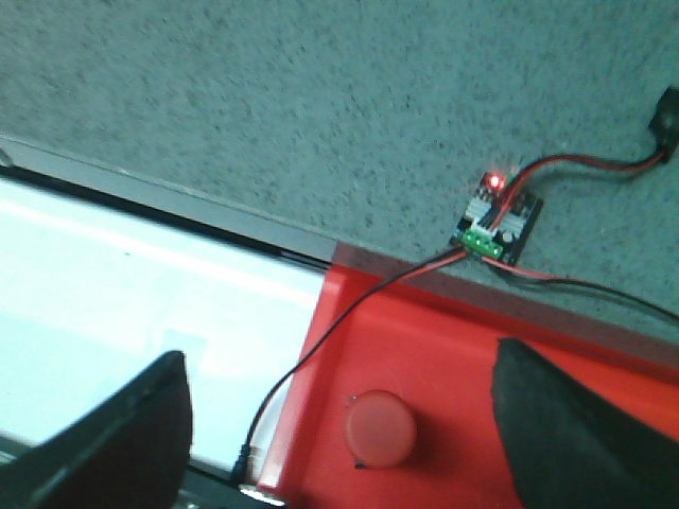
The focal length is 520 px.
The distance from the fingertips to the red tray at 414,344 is 9.4 inches.
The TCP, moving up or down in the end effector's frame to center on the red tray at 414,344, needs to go 4.5 inches down.
